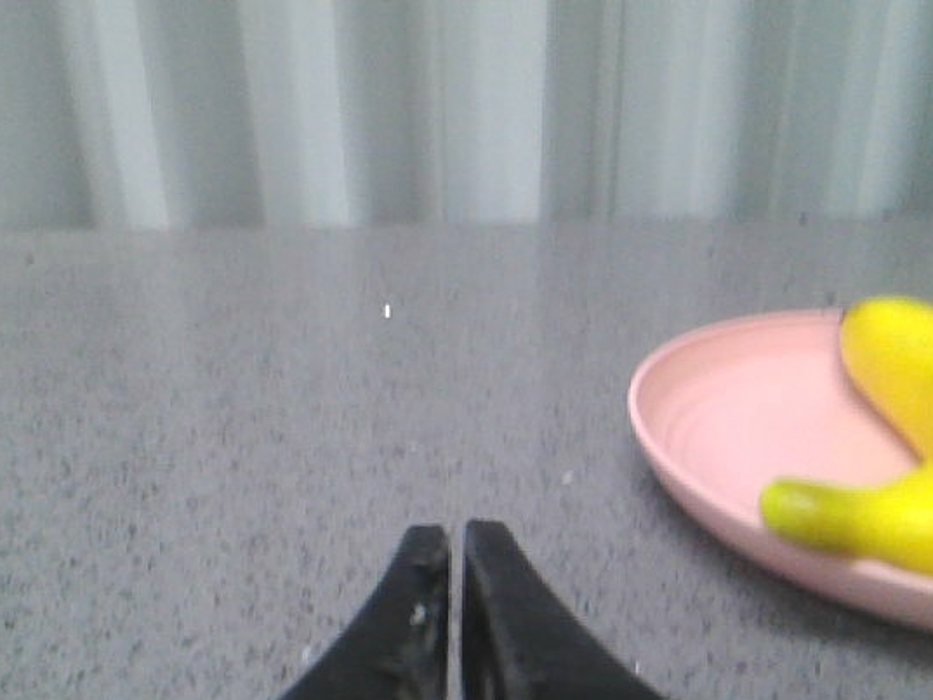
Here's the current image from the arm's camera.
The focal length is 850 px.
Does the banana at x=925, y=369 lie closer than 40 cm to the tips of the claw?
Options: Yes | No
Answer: Yes
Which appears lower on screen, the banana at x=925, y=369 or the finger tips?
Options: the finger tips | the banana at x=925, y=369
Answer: the finger tips
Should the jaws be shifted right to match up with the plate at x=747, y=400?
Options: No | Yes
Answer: Yes
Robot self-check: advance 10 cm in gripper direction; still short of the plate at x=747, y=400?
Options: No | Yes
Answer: Yes
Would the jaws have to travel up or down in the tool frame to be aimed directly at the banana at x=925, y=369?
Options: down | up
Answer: down
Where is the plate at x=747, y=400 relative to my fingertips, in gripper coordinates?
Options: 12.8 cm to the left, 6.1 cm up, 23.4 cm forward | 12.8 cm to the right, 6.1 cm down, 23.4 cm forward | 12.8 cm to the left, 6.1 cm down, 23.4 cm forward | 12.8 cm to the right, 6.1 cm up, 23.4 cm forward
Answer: 12.8 cm to the right, 6.1 cm down, 23.4 cm forward
